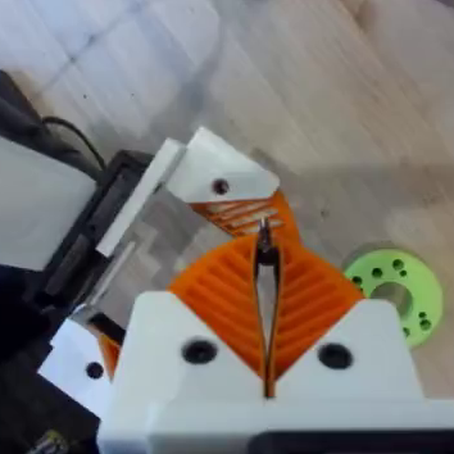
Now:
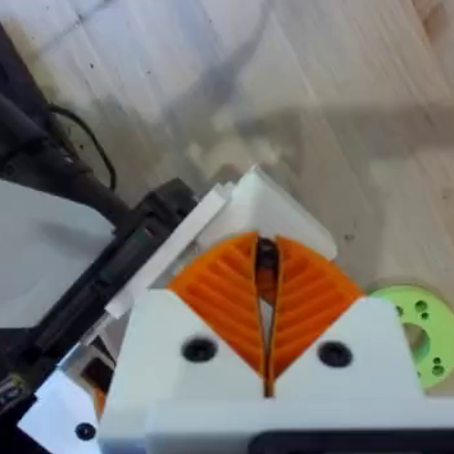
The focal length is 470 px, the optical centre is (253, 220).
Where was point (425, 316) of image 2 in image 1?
[403, 273]
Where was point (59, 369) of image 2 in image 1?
[69, 319]
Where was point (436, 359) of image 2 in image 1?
[422, 314]
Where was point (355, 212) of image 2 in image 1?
[326, 189]
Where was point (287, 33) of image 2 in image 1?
[244, 45]
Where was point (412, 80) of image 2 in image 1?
[355, 67]
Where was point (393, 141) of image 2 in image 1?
[348, 122]
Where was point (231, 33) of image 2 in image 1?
[197, 52]
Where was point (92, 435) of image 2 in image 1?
[97, 372]
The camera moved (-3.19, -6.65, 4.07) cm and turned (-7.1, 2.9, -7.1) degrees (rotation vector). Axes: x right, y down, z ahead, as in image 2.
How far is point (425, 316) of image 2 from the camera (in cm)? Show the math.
Match in image 1: (403, 273)
Lens distortion: small
With the camera's turn undone = (403, 273) rotated by (7.1, -2.9, 7.1) degrees = (372, 231)
Disparity in y = 231 - 316 = -85 px
Pixels from centre = 231 - 220 = 11 px
Depth = (focal length × move down - pixels from centre × move ahead) / disparity = (470 × (-6.65) - 11 × 4.07) / (-85) = (-3125.5 - 44.77) / (-85) = -3170.27 / (-85) = 37.3 cm
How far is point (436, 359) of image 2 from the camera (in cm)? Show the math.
Match in image 1: (422, 314)
Lens distortion: small
With the camera's turn undone = (422, 314) rotated by (7.1, -2.9, 7.1) degrees = (384, 272)
Disparity in y = 272 - 359 = -87 px
Pixels from centre = 272 - 220 = 52 px
Depth = (focal length × move down - pixels from centre × move ahead) / disparity = (470 × (-6.65) - 52 × 4.07) / (-87) = (-3125.5 - 211.64) / (-87) = -3337.14 / (-87) = 38.4 cm
